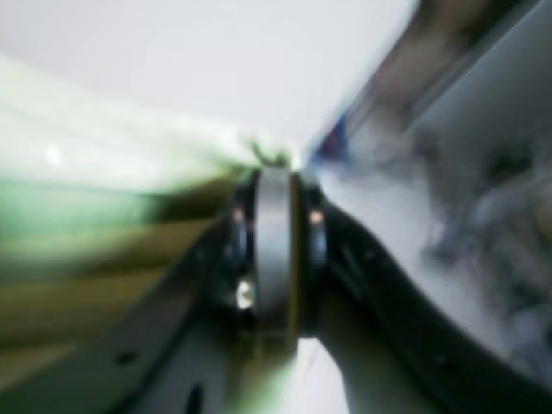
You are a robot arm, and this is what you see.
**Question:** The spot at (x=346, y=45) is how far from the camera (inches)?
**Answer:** 19.7

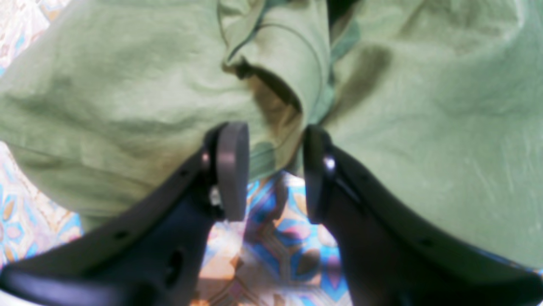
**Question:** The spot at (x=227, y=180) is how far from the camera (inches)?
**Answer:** 3.4

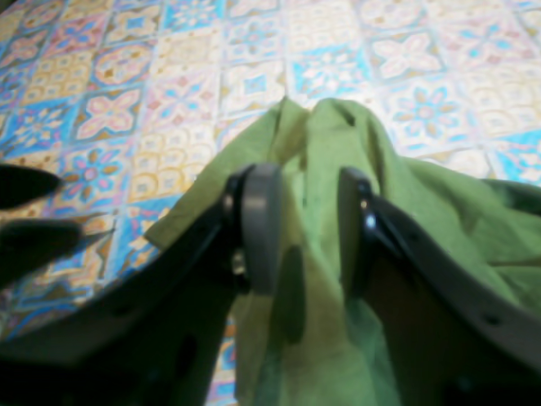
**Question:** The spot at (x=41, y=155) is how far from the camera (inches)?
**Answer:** 14.7

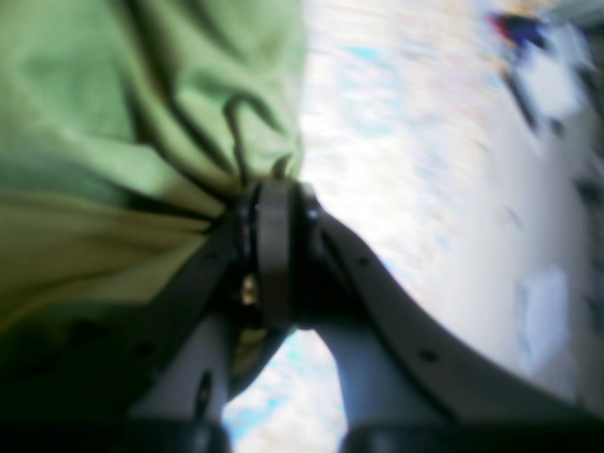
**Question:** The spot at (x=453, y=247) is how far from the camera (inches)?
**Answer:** 16.6

